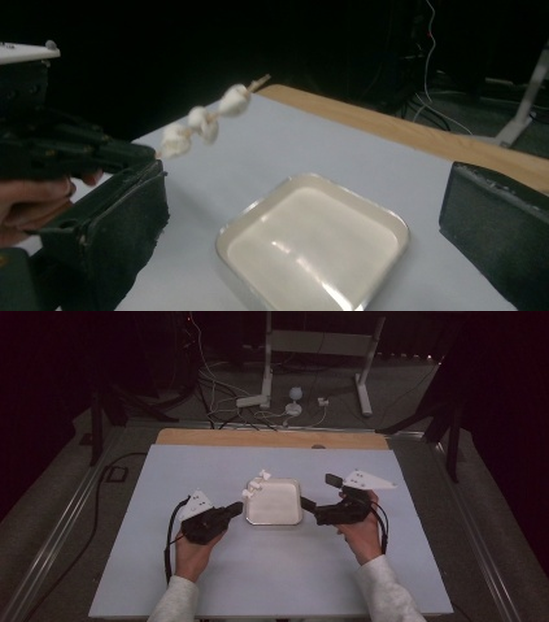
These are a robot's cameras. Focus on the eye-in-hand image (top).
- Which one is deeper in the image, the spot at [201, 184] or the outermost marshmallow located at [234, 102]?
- The spot at [201, 184]
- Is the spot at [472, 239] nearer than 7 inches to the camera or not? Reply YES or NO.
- YES
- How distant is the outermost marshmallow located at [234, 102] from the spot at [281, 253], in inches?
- About 7 inches
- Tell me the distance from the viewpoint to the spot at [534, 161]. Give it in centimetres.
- About 36 centimetres
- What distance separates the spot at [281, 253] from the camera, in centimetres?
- About 28 centimetres
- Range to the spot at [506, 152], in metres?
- About 0.38 metres
